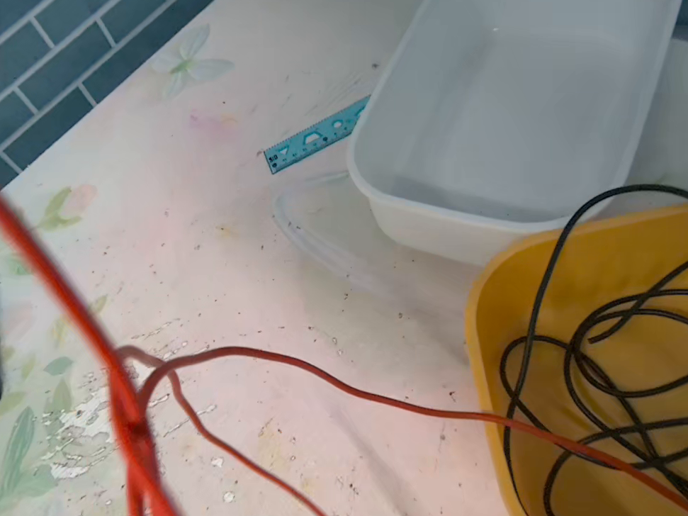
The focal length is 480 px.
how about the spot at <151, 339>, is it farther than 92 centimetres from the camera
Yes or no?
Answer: no
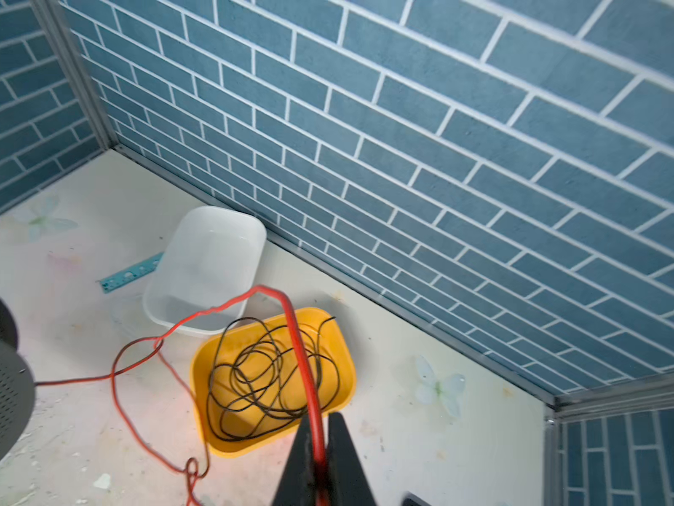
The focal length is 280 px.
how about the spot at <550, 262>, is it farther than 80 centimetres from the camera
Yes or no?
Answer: no
